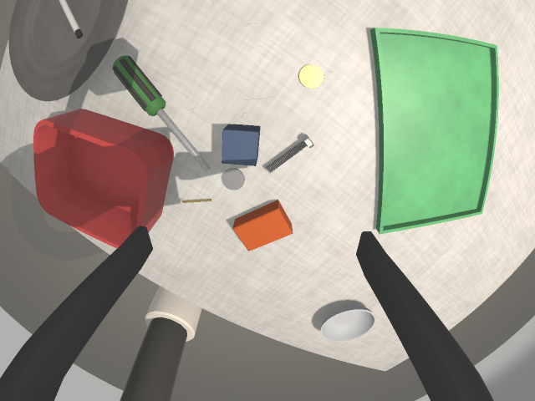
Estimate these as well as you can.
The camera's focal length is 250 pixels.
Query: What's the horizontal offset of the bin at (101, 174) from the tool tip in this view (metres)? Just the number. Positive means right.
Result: -0.195
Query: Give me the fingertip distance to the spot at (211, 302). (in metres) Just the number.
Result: 0.276
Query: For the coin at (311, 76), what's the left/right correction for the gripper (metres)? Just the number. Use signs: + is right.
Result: 0.044
